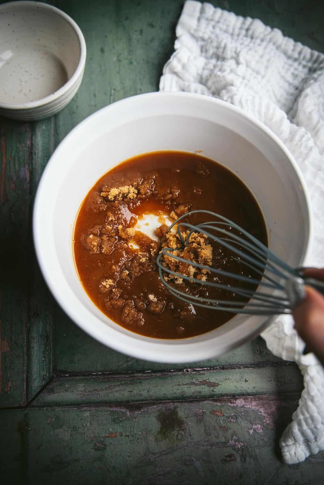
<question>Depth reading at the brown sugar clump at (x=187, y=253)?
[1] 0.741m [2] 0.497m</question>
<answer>[2]</answer>
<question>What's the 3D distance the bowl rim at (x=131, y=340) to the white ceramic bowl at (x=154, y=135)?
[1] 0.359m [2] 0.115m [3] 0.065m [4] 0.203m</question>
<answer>[4]</answer>
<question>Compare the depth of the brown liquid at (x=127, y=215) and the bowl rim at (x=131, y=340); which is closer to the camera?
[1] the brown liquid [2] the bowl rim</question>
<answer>[2]</answer>
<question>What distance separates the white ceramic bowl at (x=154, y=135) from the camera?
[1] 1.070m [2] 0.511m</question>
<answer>[2]</answer>
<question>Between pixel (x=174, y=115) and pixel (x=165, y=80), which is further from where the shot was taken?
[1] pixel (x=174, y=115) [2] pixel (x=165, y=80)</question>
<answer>[2]</answer>
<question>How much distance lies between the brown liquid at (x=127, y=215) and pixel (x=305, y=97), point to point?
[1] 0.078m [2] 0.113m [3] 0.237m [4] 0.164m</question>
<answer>[3]</answer>
